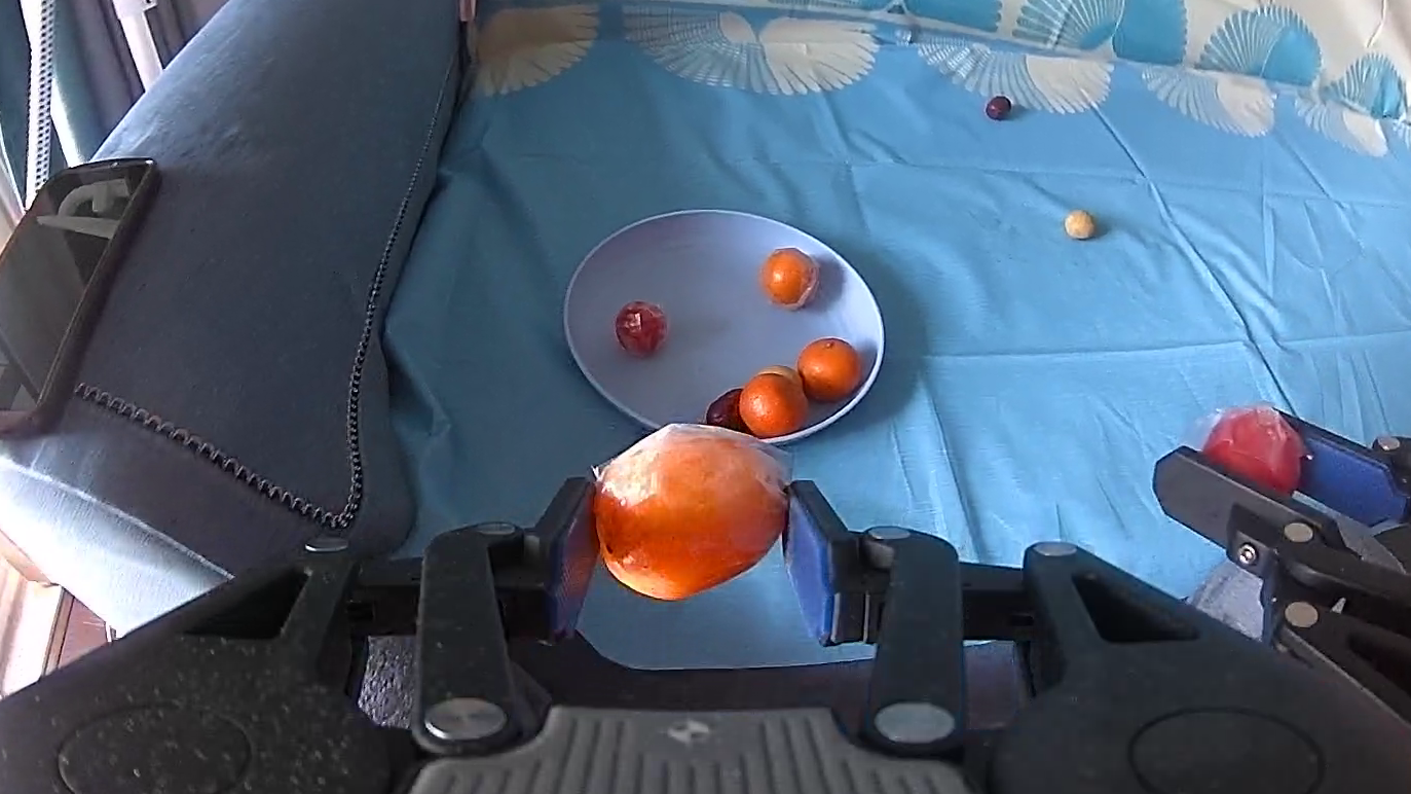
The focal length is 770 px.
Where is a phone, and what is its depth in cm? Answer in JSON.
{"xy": [97, 208], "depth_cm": 28.3}
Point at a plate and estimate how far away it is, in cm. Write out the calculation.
Pixel: (696, 263)
Opposite edges: (564, 304), (883, 343)
Size in the image = sqrt((883 - 564)^2 + (343 - 304)^2) = 321 px
True size: about 20.0 cm
Distance from the camera = focal length * true size / size in the image = 770 * 20.0 / 321 = 48.0 cm
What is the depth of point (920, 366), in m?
0.482
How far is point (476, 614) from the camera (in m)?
0.078
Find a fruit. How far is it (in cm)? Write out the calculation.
Pixel: (827, 365)
Opposite edges: (821, 338), (839, 399)
Size in the image = sqrt((839 - 821)^2 + (399 - 338)^2) = 64 px
True size: about 3.8 cm
Distance from the camera = focal length * true size / size in the image = 770 * 3.8 / 64 = 45.7 cm
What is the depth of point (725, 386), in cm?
45.8
